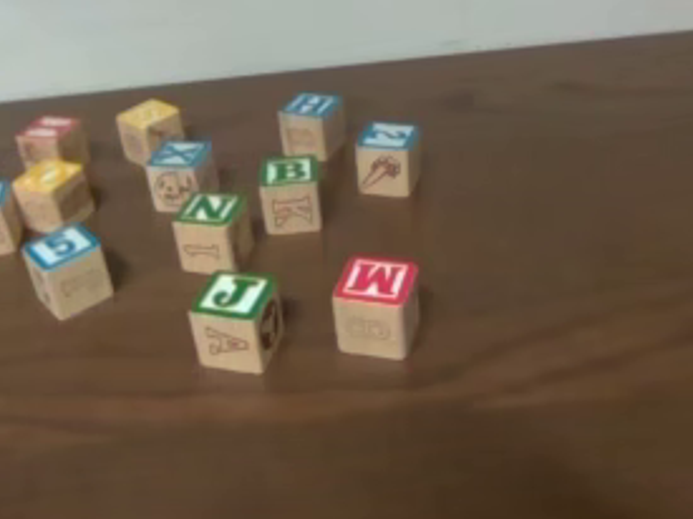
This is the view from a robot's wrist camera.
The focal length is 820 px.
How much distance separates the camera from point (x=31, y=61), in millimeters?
approx. 590 mm
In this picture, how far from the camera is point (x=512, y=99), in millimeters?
approx. 536 mm
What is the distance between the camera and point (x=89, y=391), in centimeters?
approx. 34.7 cm
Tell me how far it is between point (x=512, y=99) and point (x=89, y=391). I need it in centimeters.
approx. 33.0 cm
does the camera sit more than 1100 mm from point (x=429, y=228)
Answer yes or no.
no
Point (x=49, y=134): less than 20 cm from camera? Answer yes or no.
no
